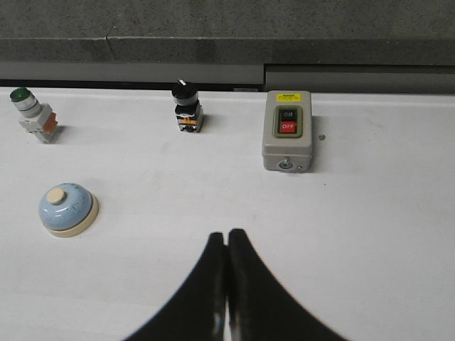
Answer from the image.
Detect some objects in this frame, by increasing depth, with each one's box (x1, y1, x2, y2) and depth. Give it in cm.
- blue round push button: [39, 183, 98, 237]; 39.3 cm
- gray switch box: [262, 91, 312, 173]; 40.8 cm
- black push button switch: [279, 108, 297, 122]; 43.1 cm

